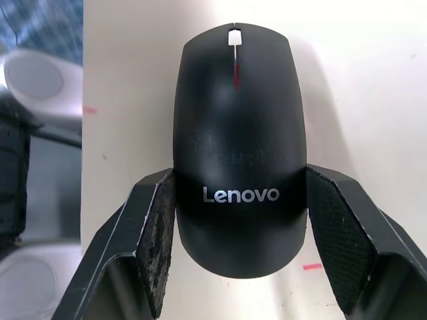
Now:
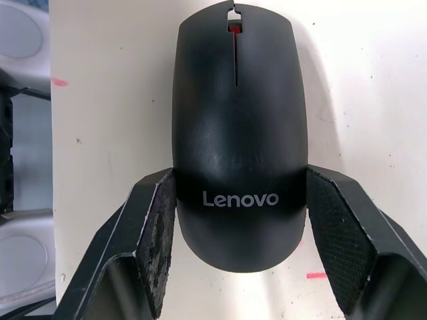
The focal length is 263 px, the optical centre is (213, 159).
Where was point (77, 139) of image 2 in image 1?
[103, 156]
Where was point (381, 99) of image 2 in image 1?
[352, 116]
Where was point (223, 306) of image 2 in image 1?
[231, 298]
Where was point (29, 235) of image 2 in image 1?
[40, 261]
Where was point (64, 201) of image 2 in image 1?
[91, 209]
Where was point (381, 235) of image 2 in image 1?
on the gripper
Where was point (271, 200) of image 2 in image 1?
moved
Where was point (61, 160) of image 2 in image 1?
[89, 174]
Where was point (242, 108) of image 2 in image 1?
moved
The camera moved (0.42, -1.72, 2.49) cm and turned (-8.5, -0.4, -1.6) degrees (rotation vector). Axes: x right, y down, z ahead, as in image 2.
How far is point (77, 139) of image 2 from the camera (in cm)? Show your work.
In image 1: (103, 156)
Lens distortion: small
Corrected for the turn = (103, 156) rotated by (8.5, 0.4, 1.6) degrees = (104, 114)
Parallax in x = 104 − 77 = 27 px
Pixels from centre = 104 − 213 = -109 px
Depth = (focal length × move right − pixels from centre × move ahead) ÷ parallax = (263 × 0.42 − (-109) × 2.49) ÷ 27 = (110.46 − (-271.41)) ÷ 27 = 381.87 ÷ 27 = 14.1 cm
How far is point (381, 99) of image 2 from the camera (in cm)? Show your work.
In image 1: (352, 116)
Lens distortion: small
Corrected for the turn = (352, 116) rotated by (8.5, 0.4, 1.6) degrees = (361, 79)
Parallax in x = 361 − 381 = -20 px
Pixels from centre = 361 − 213 = 148 px
Depth = (focal length × move right − pixels from centre × move ahead) ÷ parallax = (263 × 0.42 − 148 × 2.49) ÷ (-20) = (110.46 − 368.52) ÷ (-20) = -258.06 ÷ (-20) = 12.9 cm
